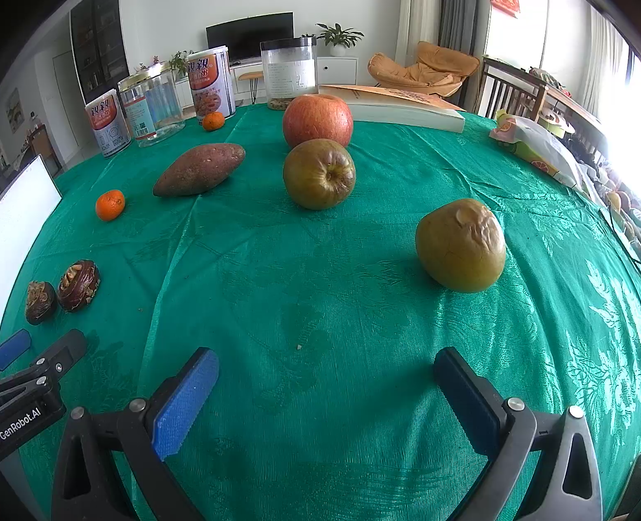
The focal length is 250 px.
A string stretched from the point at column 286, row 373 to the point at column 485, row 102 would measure 236 cm.
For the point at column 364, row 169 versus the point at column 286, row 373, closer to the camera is the point at column 286, row 373.
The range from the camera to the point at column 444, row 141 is 26 cm.
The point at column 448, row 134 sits 28 cm from the camera.
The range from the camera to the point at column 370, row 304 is 13 cm.
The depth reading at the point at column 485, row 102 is 146 cm.
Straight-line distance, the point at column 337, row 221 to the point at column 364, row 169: 7 cm.
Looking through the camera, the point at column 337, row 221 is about 17 cm away.
